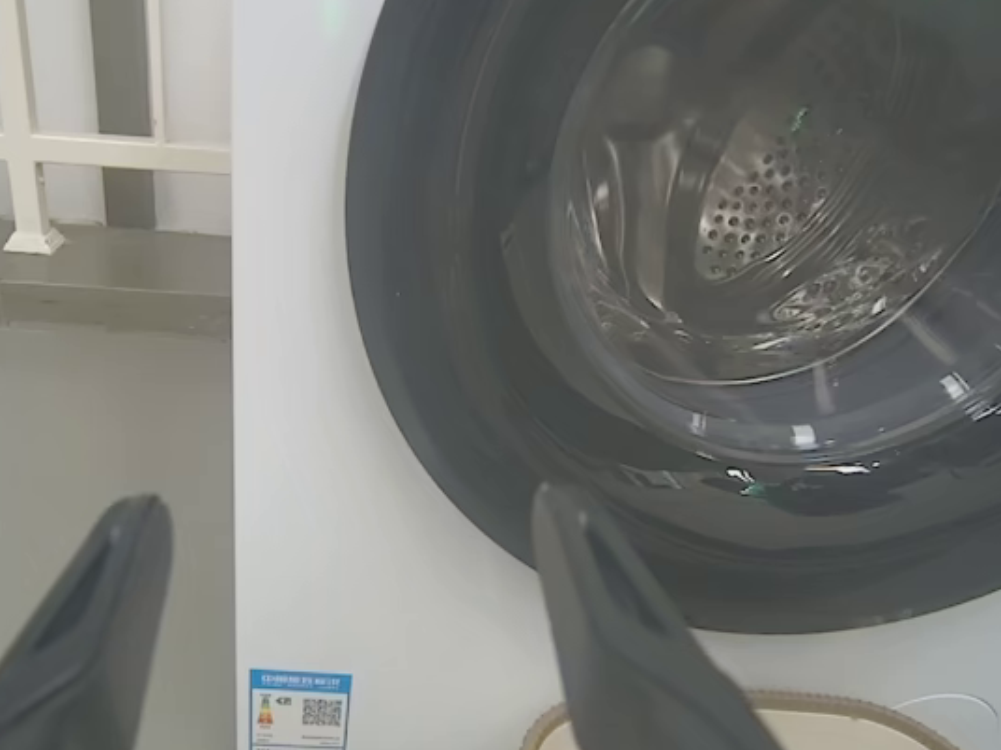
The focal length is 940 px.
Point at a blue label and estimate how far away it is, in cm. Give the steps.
Position in the image: (301, 722)
Edges: (244, 724), (349, 731)
Apparent size = √((349 − 244)² + (731 − 724)²) = 105 px
Physical size ≈ 6.6 cm
Depth = focal length × physical size ÷ apparent size = 940 × 6.6 ÷ 105 = 59.1 cm
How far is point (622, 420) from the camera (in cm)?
49.6
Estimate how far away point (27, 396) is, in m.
1.091
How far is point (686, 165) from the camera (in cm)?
46.6
